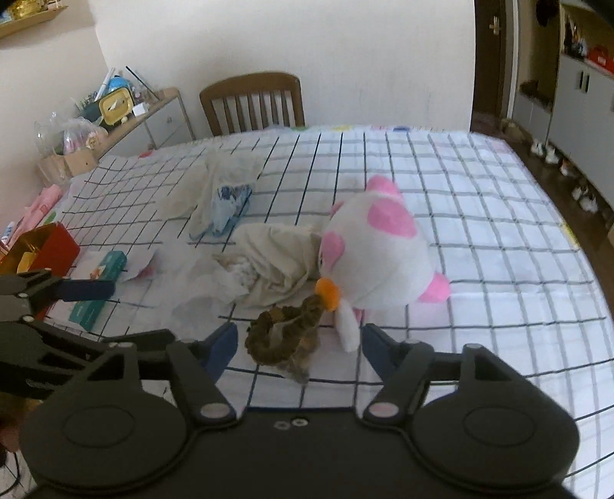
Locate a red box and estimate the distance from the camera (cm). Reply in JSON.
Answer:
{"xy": [58, 249], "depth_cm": 32.6}

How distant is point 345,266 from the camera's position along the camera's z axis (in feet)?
0.60

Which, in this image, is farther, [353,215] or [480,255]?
[480,255]

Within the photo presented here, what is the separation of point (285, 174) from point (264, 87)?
0.76 meters

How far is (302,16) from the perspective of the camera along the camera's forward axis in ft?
2.55

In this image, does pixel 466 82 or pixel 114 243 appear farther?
pixel 466 82

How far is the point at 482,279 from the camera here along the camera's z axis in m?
0.23

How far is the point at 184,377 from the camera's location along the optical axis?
68 millimetres

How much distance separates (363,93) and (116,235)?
105.2 centimetres

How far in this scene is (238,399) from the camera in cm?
19.5

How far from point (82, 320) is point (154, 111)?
0.97m

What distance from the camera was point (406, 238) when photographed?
16.8cm

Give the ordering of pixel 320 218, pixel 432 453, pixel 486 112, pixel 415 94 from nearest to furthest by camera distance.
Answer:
pixel 432 453 → pixel 320 218 → pixel 415 94 → pixel 486 112

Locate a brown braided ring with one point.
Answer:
(284, 334)

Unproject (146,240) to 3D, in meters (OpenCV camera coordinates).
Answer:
(-0.212, -0.031, 0.351)

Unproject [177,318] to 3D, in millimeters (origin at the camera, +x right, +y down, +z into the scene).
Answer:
(-119, 54, 255)

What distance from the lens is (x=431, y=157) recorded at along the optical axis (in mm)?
379

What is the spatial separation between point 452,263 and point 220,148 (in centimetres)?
44.6

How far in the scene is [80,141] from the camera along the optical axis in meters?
0.67
